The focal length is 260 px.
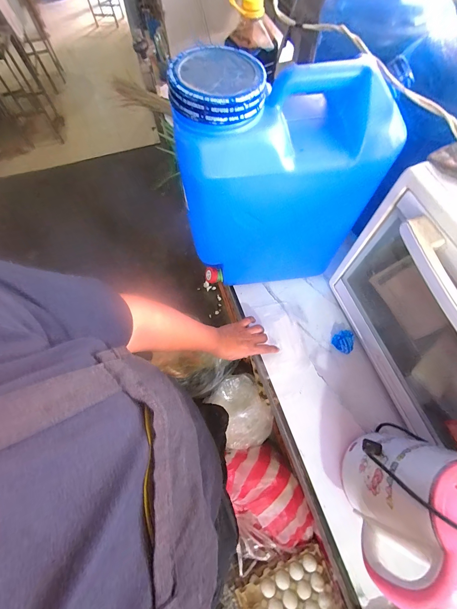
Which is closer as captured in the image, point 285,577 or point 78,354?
point 78,354

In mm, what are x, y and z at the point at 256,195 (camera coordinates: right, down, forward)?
(45, -173, 415)

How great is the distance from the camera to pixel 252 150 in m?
0.345

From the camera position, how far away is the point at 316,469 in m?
0.512

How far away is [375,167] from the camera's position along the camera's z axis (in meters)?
0.384

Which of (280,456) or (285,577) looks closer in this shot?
(285,577)

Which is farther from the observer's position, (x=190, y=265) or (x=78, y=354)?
(x=190, y=265)

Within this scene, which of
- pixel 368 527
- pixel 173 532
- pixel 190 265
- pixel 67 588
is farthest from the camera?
pixel 190 265

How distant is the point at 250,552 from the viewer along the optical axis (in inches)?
32.67

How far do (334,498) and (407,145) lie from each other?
2.097 feet

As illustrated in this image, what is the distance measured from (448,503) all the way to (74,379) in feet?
1.295

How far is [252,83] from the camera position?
313 millimetres

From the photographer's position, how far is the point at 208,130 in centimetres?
32.6

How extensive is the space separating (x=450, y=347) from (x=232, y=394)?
2.489 ft

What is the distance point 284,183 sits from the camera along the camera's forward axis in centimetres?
39.5

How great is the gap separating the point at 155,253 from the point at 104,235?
0.328m

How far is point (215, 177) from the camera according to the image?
0.364 m

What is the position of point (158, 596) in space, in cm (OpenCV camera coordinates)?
(-4.2, 17.5, 15.7)

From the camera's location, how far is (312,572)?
2.612 ft

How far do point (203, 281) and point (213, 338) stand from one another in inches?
38.56

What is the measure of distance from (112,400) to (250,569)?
1.026m

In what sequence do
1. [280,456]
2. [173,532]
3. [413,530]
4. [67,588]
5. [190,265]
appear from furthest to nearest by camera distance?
[190,265] > [280,456] > [413,530] > [173,532] > [67,588]

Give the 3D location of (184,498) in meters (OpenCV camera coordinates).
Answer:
(-0.033, 0.143, 0.193)
